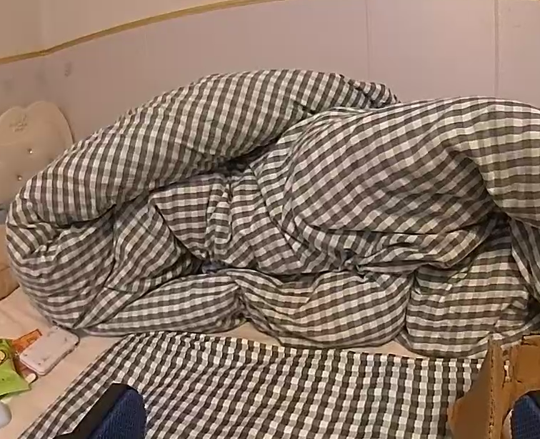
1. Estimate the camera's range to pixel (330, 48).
1.326 meters
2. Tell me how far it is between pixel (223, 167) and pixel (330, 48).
0.807 meters
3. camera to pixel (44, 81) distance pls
1.703 meters
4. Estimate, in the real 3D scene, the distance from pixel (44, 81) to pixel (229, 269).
1.544 meters
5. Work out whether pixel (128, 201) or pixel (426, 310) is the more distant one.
pixel (128, 201)
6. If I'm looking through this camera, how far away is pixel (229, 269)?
0.695 meters
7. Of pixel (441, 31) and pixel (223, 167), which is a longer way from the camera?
pixel (441, 31)
